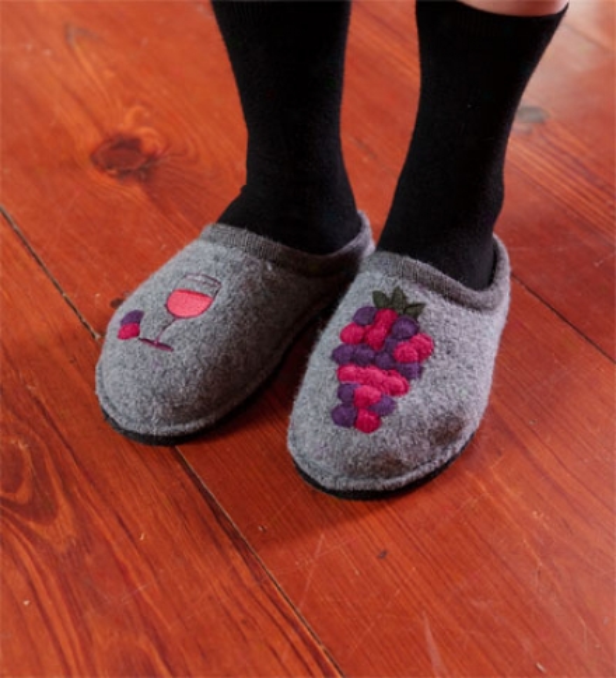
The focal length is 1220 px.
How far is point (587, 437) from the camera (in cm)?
66.0
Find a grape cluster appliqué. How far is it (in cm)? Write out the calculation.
Location: (378, 360)
Endpoints: (352, 427), (403, 293)
Size in the image = sqrt((403 - 352)**2 + (427 - 293)**2) = 143 px
Real size ~ 7.5 cm
Depth = focal length * real size / size in the image = 1220 * 7.5 / 143 = 64.0 cm
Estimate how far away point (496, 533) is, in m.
0.62
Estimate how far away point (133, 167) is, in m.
0.83
